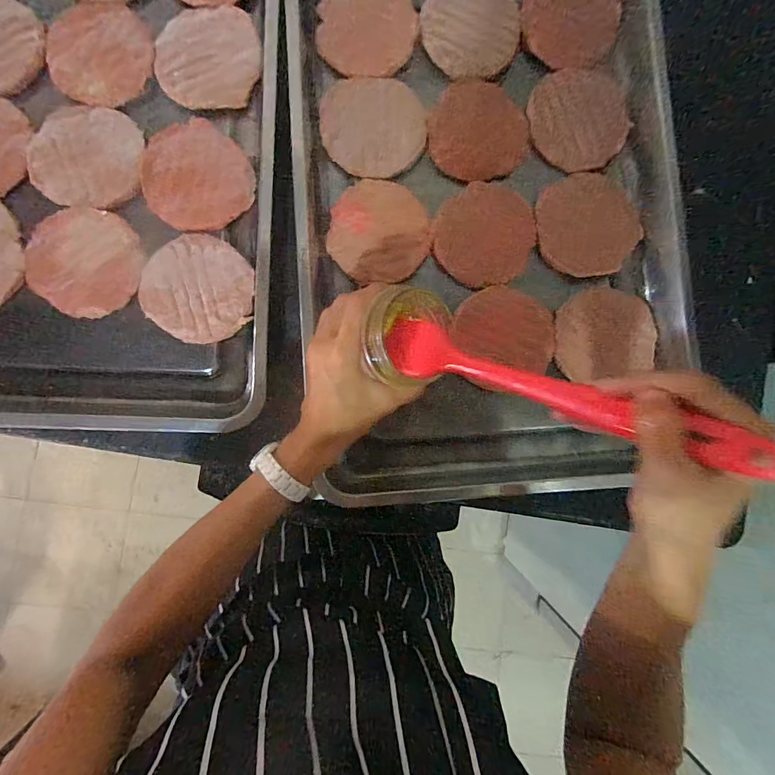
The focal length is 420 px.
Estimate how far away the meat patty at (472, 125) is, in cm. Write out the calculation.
Edge pixels: (473, 79), (473, 182)
Actual size ~ 11.3 cm
Size in pixels = 182 - 79 = 103 px
Distance = focal length * actual size / size in pixels = 420 * 11.3 / 103 = 46.1 cm
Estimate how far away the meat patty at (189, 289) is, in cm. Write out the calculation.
Edge pixels: (137, 290), (255, 290)
Actual size ~ 12.2 cm
Size in pixels = 255 - 137 = 118 px
Distance = focal length * actual size / size in pixels = 420 * 12.2 / 118 = 43.4 cm
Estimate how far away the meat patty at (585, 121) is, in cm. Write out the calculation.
Edge pixels: (527, 121), (630, 121)
Actual size ~ 11.4 cm
Size in pixels = 630 - 527 = 103 px
Distance = focal length * actual size / size in pixels = 420 * 11.4 / 103 = 46.5 cm
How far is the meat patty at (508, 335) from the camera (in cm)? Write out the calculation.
Edge pixels: (453, 313), (555, 343)
Actual size ~ 11.3 cm
Size in pixels = sqrt((555 - 453)**2 + (343 - 313)**2) = 106 px
Distance = focal length * actual size / size in pixels = 420 * 11.3 / 106 = 44.8 cm
